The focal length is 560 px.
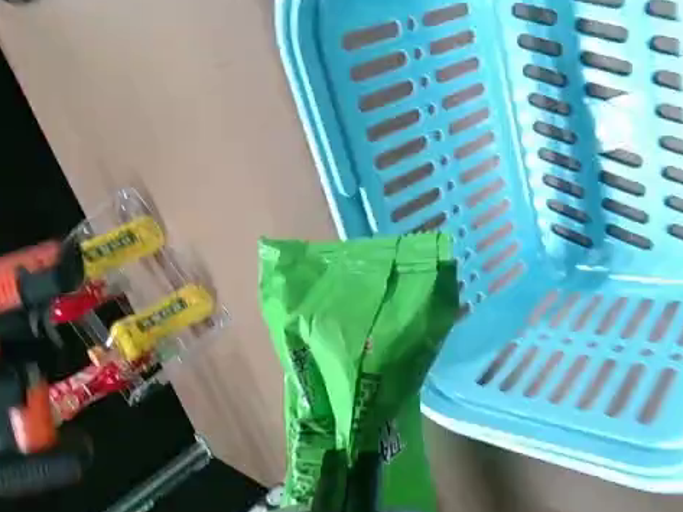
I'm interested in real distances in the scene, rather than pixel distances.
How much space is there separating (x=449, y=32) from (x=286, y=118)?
29.4 cm

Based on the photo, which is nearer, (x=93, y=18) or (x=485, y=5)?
(x=485, y=5)

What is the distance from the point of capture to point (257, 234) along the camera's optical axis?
0.821 m

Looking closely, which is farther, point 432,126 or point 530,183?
point 530,183

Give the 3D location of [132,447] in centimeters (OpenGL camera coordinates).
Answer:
(-53.2, -49.2, -144.5)

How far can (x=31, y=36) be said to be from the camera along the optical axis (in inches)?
42.52

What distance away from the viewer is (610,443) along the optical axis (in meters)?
0.306

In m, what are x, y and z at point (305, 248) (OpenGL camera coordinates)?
(-0.010, 0.002, -0.164)

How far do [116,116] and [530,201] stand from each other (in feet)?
2.502

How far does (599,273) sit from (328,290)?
0.362 m

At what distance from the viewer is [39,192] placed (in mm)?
1255

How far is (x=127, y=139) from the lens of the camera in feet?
3.216

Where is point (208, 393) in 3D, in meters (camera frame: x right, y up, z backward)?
(-0.301, -0.315, -1.291)

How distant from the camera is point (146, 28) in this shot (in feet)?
2.575

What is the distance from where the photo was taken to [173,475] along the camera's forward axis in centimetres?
148.4

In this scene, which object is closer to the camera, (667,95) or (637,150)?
(667,95)

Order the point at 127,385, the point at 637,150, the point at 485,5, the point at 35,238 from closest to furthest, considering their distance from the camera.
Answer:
the point at 637,150 < the point at 485,5 < the point at 127,385 < the point at 35,238

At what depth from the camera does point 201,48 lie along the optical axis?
2.350ft

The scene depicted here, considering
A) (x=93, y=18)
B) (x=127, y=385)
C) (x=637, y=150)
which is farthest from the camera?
(x=127, y=385)

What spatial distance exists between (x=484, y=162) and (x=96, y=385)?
0.872 meters

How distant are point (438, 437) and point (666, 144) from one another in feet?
1.597

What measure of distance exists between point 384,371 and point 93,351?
3.313ft

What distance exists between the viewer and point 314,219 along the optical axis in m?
0.709
